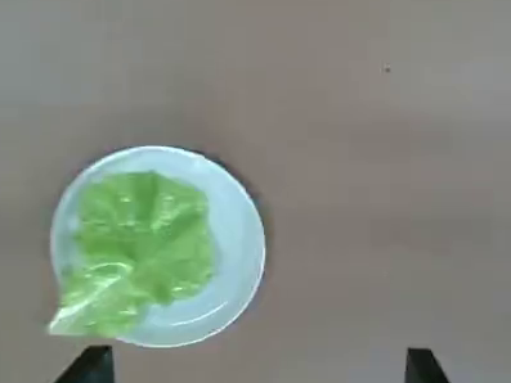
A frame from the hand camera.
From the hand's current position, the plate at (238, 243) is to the left.
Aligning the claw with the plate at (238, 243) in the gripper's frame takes 4 cm left and 3 cm down.
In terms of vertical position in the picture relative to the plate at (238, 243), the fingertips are further down.
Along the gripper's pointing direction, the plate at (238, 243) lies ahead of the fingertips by 30 cm.
